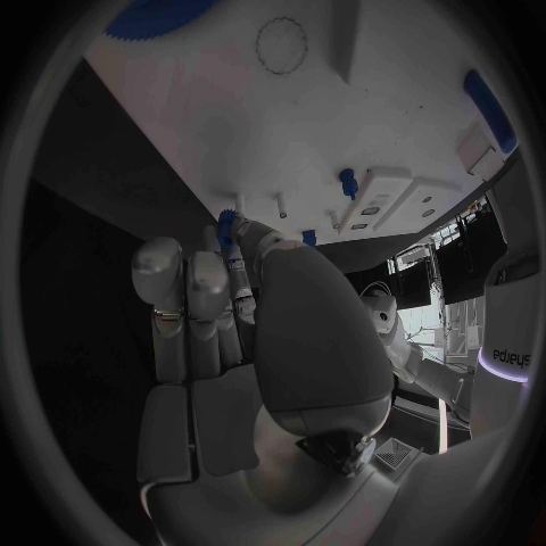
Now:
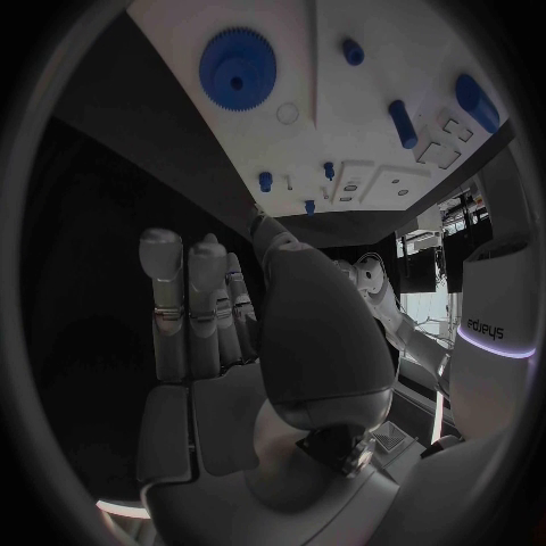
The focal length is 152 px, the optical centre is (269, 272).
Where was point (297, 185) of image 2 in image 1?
[293, 210]
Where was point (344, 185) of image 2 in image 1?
[363, 208]
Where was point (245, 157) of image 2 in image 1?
[199, 161]
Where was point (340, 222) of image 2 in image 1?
[342, 252]
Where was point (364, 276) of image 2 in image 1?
[377, 318]
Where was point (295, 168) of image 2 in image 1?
[292, 181]
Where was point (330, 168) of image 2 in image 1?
[351, 180]
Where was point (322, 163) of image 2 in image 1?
[337, 170]
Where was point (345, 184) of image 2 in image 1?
[365, 206]
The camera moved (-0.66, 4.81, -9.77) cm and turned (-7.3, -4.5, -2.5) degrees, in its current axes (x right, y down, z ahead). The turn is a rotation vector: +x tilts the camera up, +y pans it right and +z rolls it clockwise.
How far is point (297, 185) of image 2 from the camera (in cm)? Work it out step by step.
Same point in image 1: (293, 210)
Lens distortion: too large to triangulate
Depth by eye ~ 25.5 cm
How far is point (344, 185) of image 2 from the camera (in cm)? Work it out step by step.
Same point in image 1: (363, 208)
Lens distortion: too large to triangulate
Depth by eye ~ 23.3 cm
